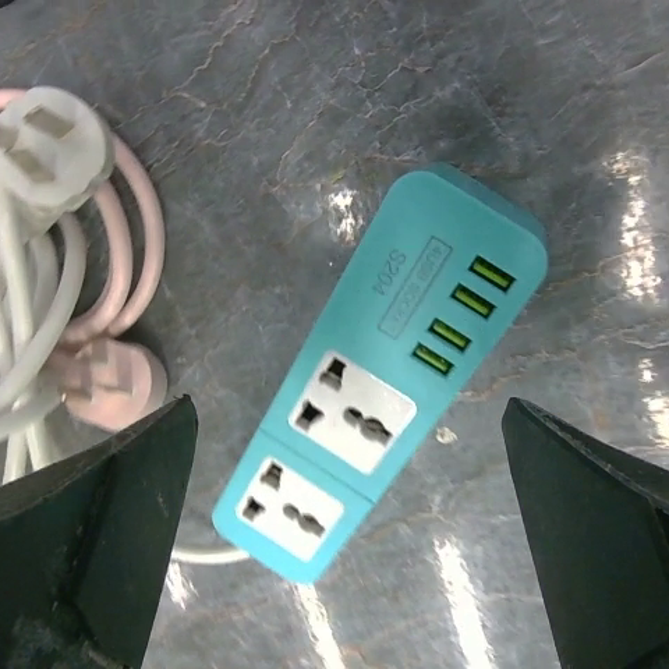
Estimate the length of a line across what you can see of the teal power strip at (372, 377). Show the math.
Actual size ≈ 4.8 cm
Edges: (307, 339), (439, 416)
Size in pixels = √((439 - 307)² + (416 - 339)²) = 153 px
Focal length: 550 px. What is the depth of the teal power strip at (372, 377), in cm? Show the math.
Depth = focal length × actual size / size in pixels = 550 × 4.8 / 153 = 17.3 cm
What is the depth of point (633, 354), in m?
0.176
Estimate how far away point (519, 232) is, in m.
0.144
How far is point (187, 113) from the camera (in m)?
0.190
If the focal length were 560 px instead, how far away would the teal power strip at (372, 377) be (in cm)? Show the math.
Depth = focal length × actual size / size in pixels = 560 × 4.8 / 153 = 17.6 cm
